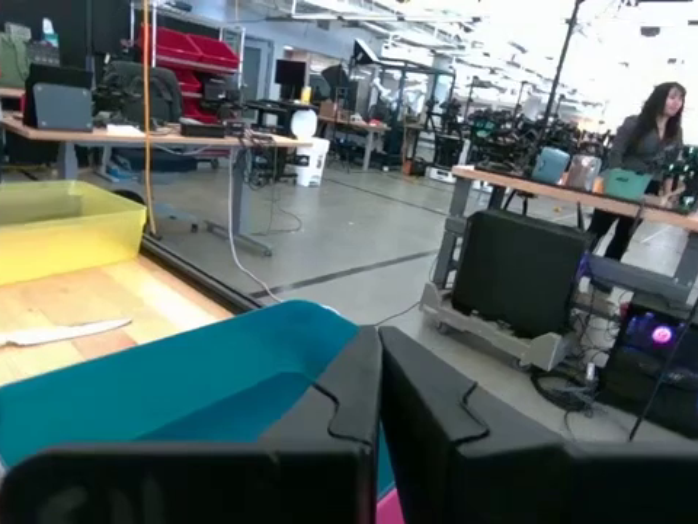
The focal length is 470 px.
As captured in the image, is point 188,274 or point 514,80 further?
point 514,80

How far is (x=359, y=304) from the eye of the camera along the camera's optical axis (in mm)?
2698

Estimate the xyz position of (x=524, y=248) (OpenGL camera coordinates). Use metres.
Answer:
(0.847, 0.066, -2.318)

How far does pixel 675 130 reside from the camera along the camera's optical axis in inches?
101.18

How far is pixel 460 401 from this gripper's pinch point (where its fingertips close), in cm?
4.2

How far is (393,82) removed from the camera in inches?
213.33

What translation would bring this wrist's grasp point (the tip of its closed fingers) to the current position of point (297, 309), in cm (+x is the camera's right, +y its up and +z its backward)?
(-5.1, -2.2, -29.9)

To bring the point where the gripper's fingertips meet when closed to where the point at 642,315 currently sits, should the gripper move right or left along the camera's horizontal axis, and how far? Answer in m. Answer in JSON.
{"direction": "right", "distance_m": 1.280}

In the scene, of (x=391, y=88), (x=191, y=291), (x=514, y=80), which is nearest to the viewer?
(x=191, y=291)

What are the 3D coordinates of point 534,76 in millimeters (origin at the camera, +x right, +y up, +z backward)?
(1853, 1859, -4780)

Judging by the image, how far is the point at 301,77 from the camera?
5035 millimetres

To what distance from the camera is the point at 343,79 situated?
538.5 centimetres

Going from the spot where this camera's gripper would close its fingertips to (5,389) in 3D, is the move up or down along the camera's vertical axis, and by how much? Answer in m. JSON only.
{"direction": "down", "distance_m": 0.049}

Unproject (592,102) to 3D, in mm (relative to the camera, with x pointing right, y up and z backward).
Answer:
(2261, 1482, -4453)

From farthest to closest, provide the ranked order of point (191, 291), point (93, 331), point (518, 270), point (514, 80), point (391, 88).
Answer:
point (391, 88)
point (514, 80)
point (518, 270)
point (191, 291)
point (93, 331)

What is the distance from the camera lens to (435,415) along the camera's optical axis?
0.07 metres

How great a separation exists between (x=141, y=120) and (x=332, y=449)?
9.282 feet

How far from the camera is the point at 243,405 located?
365mm

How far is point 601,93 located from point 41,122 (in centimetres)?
448.0

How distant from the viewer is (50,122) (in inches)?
75.59

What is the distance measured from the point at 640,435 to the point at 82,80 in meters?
2.82

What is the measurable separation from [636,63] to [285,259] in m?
3.60

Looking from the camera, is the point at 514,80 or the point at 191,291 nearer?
the point at 191,291

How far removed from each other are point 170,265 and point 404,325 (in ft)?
6.77

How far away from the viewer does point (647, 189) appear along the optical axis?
2510 mm

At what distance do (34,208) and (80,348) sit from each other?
0.35 m

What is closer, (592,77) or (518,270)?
(518,270)
